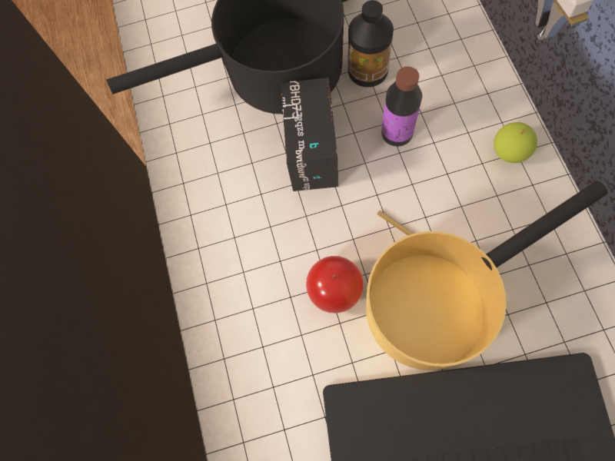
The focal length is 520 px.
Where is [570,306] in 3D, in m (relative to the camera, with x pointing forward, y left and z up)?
(0.720, -0.365, -0.106)

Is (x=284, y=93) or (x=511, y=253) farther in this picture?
(x=284, y=93)

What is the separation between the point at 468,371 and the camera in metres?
0.689

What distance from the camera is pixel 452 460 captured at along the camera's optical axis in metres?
0.655

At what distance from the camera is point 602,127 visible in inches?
40.18

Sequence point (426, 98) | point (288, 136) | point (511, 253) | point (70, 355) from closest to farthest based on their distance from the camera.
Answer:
point (511, 253) → point (288, 136) → point (70, 355) → point (426, 98)

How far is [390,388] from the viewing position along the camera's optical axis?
689 mm

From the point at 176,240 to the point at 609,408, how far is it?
0.642 m

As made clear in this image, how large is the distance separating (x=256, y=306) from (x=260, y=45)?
1.487 feet

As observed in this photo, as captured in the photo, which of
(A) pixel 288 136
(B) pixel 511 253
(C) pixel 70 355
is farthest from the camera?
(C) pixel 70 355

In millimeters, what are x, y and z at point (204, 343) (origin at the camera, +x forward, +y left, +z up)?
(737, 146, -160)

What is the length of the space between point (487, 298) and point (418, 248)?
0.369 ft

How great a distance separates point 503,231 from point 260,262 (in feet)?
1.184

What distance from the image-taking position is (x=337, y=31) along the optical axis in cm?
85.4

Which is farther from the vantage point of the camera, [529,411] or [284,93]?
[284,93]

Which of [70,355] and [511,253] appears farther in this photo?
[70,355]

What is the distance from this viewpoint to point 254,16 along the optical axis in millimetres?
887

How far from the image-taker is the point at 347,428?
0.676m

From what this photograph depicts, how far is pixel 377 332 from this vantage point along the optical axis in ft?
2.127

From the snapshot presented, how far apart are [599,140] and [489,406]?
2.143 ft

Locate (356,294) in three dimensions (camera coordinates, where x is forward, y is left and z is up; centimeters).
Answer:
(69.0, -6.5, -8.5)

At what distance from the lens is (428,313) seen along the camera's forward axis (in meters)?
0.726

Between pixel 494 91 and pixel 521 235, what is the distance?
0.301m
